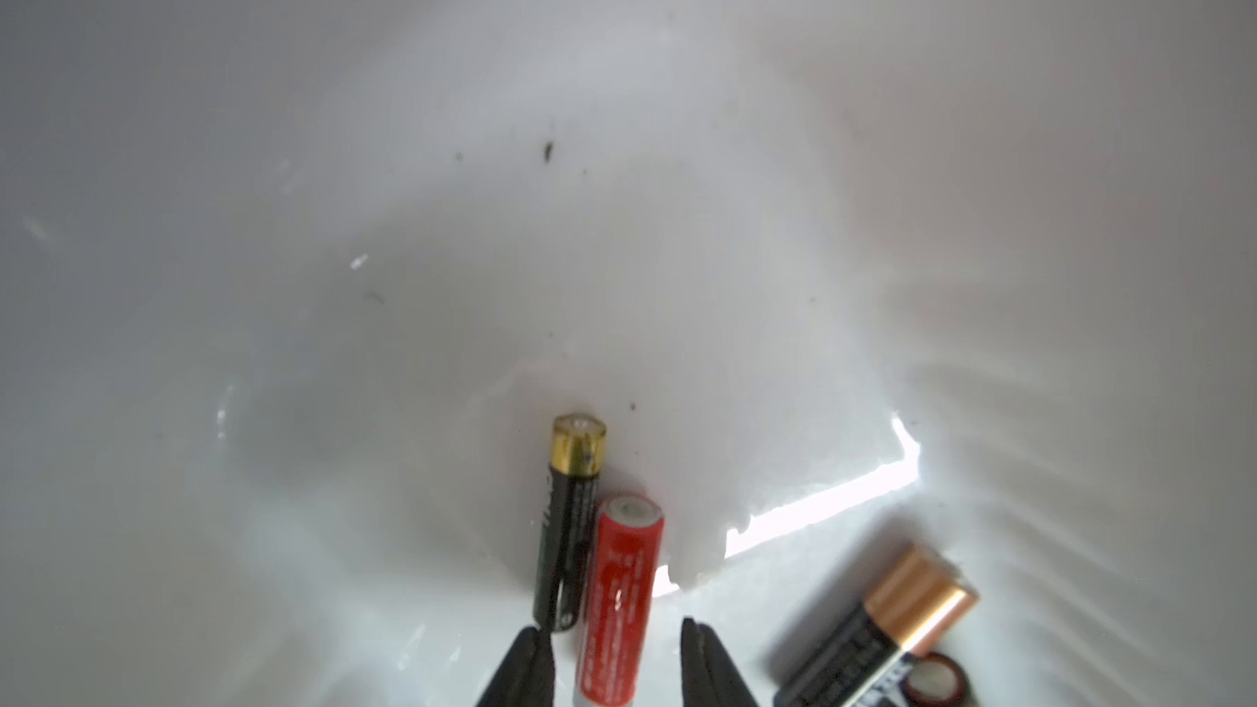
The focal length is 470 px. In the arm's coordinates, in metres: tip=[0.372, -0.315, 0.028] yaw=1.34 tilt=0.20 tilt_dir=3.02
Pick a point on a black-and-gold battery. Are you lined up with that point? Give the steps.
Black-and-gold battery: pixel (566, 520)
Where the gripper would land: (620, 643)
Error right in the image ≈ -0.012 m
Error up in the image ≈ 0.023 m
Image right, in the arm's axes = (cos(yaw), sin(yaw)) = (cos(1.34), sin(1.34)) = (0.229, 0.973)
Image up, in the arm's axes = (-sin(yaw), cos(yaw)) = (-0.973, 0.229)
Move = error right × image right + error up × image up = -0.012 × (0.229, 0.973) + 0.023 × (-0.973, 0.229) = (-0.025, -0.006) m
Target = tip + move = (0.372, -0.315) + (-0.025, -0.006) = (0.347, -0.321) m
Distance to move = √((-0.025)² + (-0.006)²) = 0.026 m
Lined up (within 0.02 m)? 0.026 ≥ 0.02, so no
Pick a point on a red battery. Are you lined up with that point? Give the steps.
Red battery: pixel (618, 608)
Where the gripper would land: (620, 643)
Error right in the image ≈ -0.001 m
Error up in the image ≈ 0.007 m
Image right, in the arm's axes = (cos(yaw), sin(yaw)) = (cos(1.34), sin(1.34)) = (0.229, 0.973)
Image up, in the arm's axes = (-sin(yaw), cos(yaw)) = (-0.973, 0.229)
Move = error right × image right + error up × image up = -0.001 × (0.229, 0.973) + 0.007 × (-0.973, 0.229) = (-0.007, 0.001) m
Target = tip + move = (0.372, -0.315) + (-0.007, 0.001) = (0.365, -0.314) m
Distance to move = √((-0.007)² + 0.001²) = 0.007 m
Lined up (within 0.02 m)? 0.007 < 0.02, so yes
